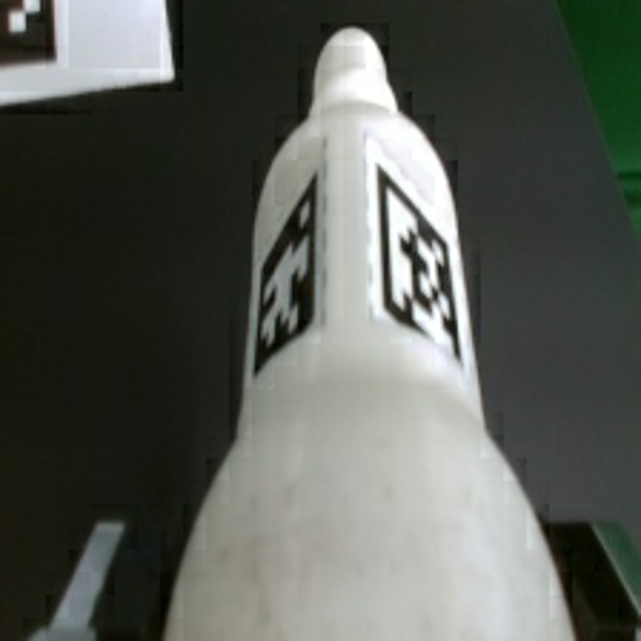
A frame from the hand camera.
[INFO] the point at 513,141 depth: 0.257 m
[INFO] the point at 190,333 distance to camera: 0.188 m
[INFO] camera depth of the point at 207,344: 0.188 m
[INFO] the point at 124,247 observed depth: 0.191 m
